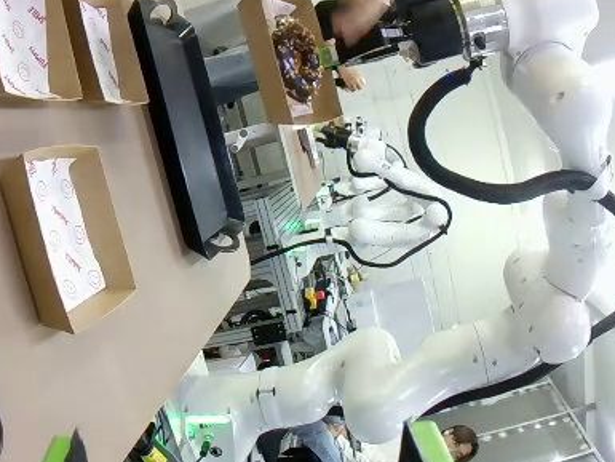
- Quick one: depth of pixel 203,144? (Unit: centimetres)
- about 96 centimetres
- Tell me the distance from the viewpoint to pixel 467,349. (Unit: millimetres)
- about 869 millimetres
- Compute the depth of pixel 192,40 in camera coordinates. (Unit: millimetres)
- about 979 millimetres
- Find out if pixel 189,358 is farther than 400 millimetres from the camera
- yes
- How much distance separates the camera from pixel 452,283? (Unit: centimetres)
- about 409 centimetres
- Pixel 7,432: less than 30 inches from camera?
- yes
